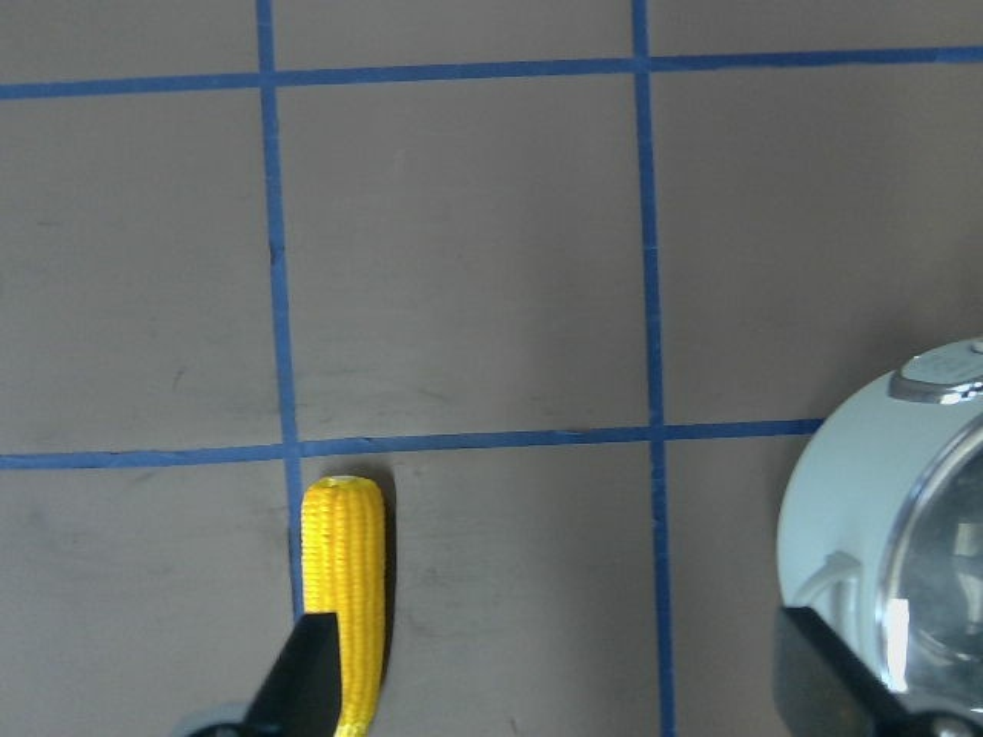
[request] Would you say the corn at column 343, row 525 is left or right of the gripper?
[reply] left
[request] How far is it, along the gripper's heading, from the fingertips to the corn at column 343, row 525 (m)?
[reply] 0.255
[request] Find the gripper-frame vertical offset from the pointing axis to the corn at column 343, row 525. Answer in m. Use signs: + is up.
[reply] -0.061
